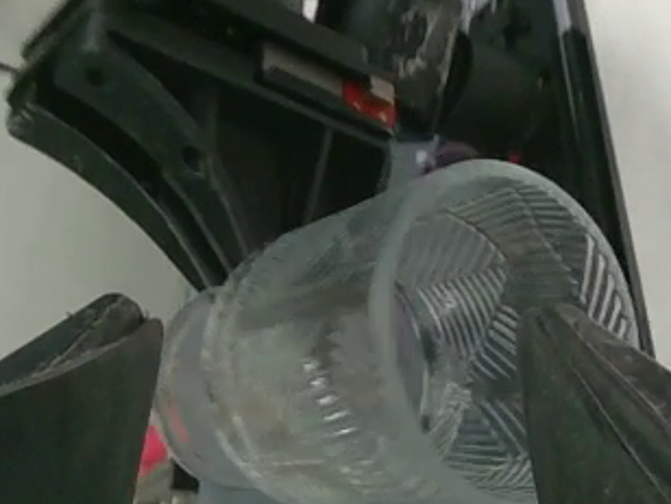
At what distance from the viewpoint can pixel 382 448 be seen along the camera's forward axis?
16.5 cm

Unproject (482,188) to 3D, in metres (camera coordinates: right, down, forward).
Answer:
(0.028, -0.012, 0.179)

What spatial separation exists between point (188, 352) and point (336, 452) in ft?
0.192

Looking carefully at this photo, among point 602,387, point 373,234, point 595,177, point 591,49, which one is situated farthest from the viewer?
point 591,49

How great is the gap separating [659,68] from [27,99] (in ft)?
1.125

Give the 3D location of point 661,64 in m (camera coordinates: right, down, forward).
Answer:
(0.171, -0.098, 0.483)

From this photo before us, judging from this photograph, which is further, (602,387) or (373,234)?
(373,234)

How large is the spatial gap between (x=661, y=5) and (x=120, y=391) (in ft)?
1.457

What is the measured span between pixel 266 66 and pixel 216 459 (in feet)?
0.357

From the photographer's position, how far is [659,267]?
45.5 centimetres

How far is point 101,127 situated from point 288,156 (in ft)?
0.180

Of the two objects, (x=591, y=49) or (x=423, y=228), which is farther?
(x=591, y=49)

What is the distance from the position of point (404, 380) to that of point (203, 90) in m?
0.127

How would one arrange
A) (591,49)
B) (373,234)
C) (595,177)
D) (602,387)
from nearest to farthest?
(602,387), (373,234), (595,177), (591,49)

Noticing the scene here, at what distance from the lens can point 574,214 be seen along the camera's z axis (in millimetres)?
183

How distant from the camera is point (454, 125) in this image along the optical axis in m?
0.523

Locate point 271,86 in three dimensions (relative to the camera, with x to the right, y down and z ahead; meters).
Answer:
(-0.018, -0.047, 0.264)

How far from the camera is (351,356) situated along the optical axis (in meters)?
0.167

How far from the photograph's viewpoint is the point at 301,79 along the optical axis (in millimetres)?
271

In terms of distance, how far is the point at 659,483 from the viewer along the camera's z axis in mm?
85

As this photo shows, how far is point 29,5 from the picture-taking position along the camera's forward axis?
0.253 metres

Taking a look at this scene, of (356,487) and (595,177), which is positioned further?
(595,177)

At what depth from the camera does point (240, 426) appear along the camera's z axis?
201 millimetres
